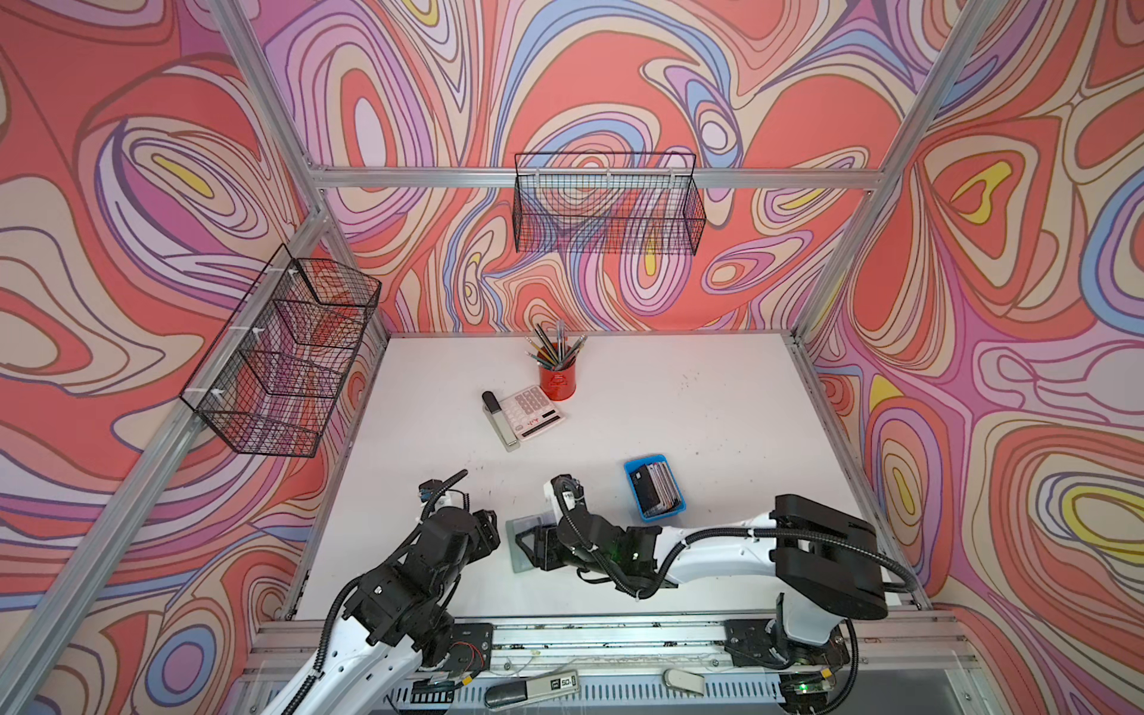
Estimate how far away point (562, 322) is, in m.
1.26
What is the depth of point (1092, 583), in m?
0.56
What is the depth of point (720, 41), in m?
0.78
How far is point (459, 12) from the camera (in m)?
0.74
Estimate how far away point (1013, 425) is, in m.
0.66
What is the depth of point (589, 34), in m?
0.77
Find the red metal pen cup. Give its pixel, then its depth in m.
(560, 385), 1.046 m
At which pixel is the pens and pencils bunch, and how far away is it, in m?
(559, 357), 1.063 m
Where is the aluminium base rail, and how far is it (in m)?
(500, 644), 0.759 m
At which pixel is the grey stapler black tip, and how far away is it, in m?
(491, 406), 1.022 m
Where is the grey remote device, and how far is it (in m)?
(528, 690), 0.667 m
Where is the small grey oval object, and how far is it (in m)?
(677, 678), 0.691 m
